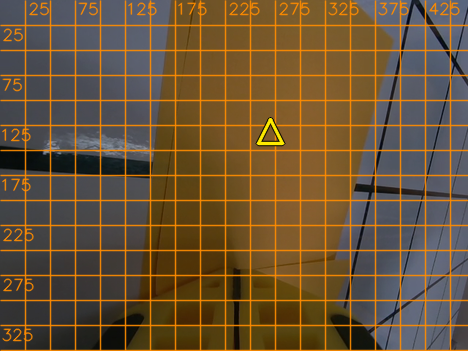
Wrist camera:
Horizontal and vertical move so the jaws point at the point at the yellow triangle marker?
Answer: The offset is 1 cm right and 4 cm up.
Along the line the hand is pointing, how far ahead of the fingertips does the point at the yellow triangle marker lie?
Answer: I'd say 2 cm.
